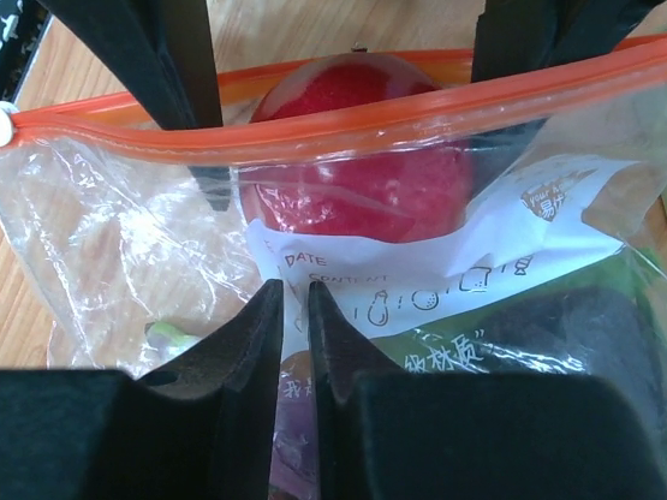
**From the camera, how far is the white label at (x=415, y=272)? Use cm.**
14.0 cm

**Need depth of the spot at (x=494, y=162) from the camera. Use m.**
0.124 m

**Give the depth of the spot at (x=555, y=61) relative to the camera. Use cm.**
10.8 cm

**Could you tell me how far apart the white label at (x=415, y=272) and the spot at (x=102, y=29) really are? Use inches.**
4.0 in

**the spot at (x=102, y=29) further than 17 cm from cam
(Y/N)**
N

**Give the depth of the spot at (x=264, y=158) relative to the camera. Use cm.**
10.9 cm

